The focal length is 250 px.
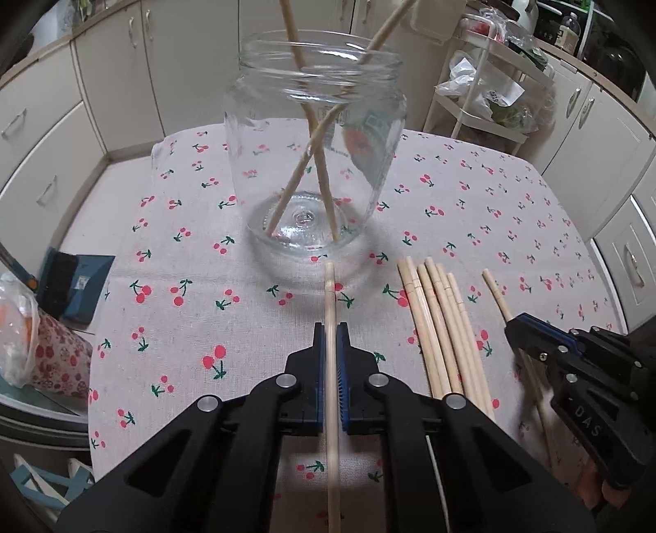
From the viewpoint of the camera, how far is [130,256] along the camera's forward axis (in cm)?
14.9

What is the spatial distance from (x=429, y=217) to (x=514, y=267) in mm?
99

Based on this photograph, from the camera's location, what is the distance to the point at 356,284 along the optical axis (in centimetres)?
16.2

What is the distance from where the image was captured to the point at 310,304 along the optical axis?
0.494 ft

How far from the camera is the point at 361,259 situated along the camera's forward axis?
0.567 feet

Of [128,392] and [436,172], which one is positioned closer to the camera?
[128,392]

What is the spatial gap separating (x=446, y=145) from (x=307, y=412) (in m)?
0.333

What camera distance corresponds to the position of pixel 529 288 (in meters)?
0.180

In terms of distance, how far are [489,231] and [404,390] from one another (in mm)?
207

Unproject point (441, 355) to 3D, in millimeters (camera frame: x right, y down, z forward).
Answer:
(71, 54, 138)

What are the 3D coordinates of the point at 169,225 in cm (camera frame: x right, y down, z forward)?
(-12.2, -3.2, 16.8)

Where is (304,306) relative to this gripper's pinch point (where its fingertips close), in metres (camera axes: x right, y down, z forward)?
(-0.012, -0.011, 0.019)

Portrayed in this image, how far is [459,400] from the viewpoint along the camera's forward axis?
2.57 inches

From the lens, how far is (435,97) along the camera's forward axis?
2.460 ft

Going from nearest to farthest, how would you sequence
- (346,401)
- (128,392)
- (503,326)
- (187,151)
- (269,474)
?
(269,474) < (346,401) < (128,392) < (503,326) < (187,151)

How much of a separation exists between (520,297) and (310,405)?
0.203 m

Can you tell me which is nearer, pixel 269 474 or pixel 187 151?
pixel 269 474

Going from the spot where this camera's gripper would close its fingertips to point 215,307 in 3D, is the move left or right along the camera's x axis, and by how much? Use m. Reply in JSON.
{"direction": "left", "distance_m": 0.067}

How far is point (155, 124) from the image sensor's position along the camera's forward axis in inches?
31.70

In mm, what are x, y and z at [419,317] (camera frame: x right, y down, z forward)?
(59, 32, 150)

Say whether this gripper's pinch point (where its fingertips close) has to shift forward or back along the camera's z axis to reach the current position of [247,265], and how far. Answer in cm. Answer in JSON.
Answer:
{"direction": "forward", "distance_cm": 2.9}

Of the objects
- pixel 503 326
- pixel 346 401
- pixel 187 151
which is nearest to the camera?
pixel 346 401

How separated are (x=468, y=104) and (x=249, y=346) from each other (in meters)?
0.925

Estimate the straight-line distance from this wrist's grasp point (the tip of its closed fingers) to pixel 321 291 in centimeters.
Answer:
3.2

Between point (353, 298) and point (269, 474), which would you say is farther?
point (353, 298)

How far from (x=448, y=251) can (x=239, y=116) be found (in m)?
0.176

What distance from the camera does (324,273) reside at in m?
0.163
